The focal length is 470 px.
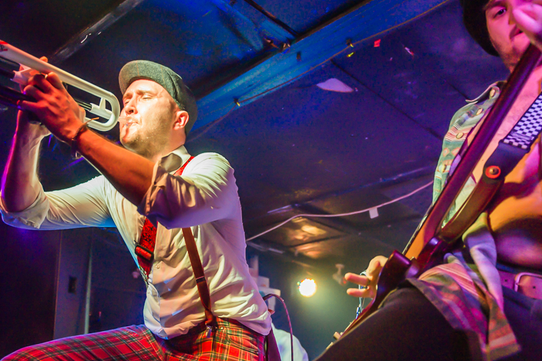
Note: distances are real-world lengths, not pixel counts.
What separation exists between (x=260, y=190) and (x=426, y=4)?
306cm

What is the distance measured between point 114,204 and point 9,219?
47cm

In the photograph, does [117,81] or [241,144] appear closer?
[117,81]

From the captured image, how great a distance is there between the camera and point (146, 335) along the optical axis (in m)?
2.03

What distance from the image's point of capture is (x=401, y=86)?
377 cm

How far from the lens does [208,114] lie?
3.99 m

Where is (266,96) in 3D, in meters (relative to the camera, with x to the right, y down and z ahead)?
(-0.04, -0.68, 3.81)

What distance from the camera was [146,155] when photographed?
8.07 ft

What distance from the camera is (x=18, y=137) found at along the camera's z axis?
1963mm

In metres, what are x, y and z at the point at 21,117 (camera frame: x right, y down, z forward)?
(-1.07, -0.27, 1.98)

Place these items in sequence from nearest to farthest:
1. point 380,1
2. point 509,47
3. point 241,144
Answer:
point 509,47
point 380,1
point 241,144

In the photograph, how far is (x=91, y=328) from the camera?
5.04m

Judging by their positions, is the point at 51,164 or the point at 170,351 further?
the point at 51,164

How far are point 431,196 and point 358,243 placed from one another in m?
1.91

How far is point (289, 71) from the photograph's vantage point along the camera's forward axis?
3.50 meters

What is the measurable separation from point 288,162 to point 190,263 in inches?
118

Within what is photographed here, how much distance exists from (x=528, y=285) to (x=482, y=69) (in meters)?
2.89

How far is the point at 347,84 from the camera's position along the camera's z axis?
372 cm

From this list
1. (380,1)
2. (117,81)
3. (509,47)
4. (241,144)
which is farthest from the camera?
(241,144)

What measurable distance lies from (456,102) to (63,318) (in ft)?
13.0

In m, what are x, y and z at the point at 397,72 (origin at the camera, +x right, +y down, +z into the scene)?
(0.96, -0.82, 3.60)

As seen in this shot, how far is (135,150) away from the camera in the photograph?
2.44m

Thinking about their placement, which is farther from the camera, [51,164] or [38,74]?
[51,164]
